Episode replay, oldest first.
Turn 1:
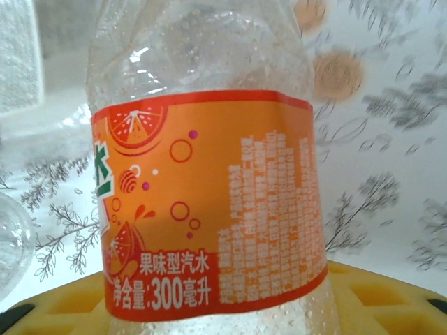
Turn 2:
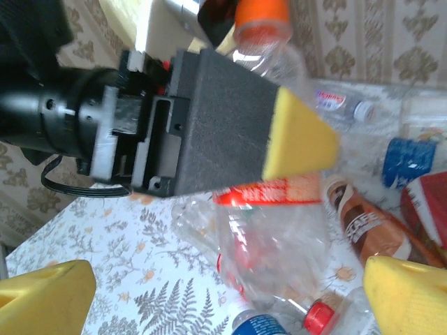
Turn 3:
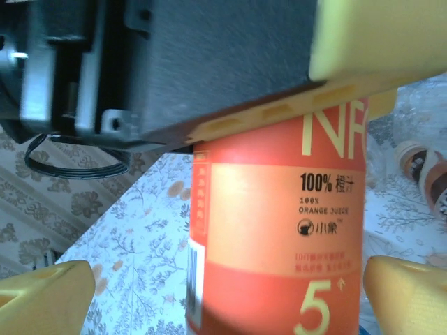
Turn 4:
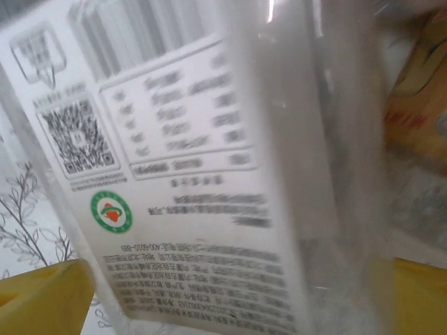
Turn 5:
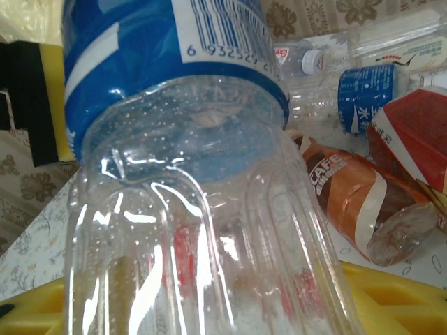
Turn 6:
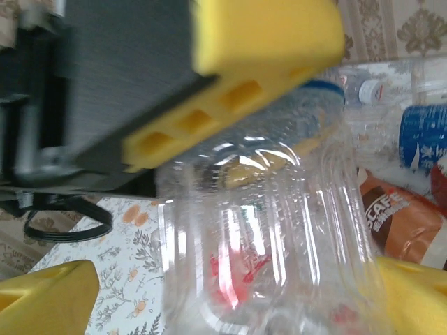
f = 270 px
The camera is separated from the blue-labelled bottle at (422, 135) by 24.6 centimeters.
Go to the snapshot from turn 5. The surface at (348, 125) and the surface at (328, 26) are 29.5 centimeters apart.
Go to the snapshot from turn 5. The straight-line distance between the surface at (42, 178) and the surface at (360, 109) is 63.4 centimeters.
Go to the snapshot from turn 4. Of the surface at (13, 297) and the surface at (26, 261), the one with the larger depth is the surface at (26, 261).
